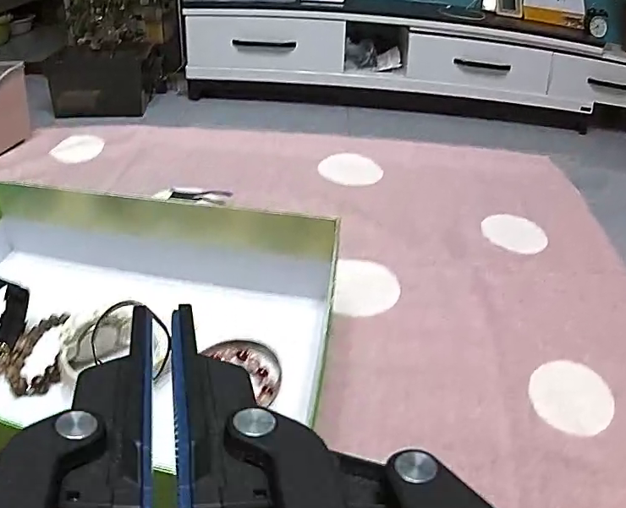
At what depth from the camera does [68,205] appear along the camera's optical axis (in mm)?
359

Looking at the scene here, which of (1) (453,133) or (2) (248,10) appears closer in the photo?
(2) (248,10)

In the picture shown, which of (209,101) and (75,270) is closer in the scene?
(75,270)

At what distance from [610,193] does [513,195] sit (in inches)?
51.48

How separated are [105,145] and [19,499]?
1.909 ft

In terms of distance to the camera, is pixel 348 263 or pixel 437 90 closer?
pixel 348 263

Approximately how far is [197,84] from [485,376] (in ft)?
5.996

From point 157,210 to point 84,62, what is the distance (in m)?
1.610

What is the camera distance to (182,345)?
4.16 inches

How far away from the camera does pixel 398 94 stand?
1.924 meters

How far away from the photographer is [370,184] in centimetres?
54.3

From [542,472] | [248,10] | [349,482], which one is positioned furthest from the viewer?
[248,10]

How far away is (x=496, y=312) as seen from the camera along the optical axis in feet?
1.294

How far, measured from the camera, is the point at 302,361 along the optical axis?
0.337 m

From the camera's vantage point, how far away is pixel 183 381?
96 millimetres

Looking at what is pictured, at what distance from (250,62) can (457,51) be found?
782 mm

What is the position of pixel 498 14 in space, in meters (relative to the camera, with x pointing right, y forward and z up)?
(0.814, 1.877, 0.914)

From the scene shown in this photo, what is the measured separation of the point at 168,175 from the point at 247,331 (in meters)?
0.247

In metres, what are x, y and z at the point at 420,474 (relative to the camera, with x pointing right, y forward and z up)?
(0.019, 0.078, -0.035)

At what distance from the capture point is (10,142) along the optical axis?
558 millimetres

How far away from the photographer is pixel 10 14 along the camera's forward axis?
2745 millimetres

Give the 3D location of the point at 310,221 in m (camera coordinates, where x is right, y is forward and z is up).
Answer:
(-0.002, 0.349, 0.021)

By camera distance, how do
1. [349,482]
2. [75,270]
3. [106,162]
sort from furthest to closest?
[106,162] > [75,270] > [349,482]
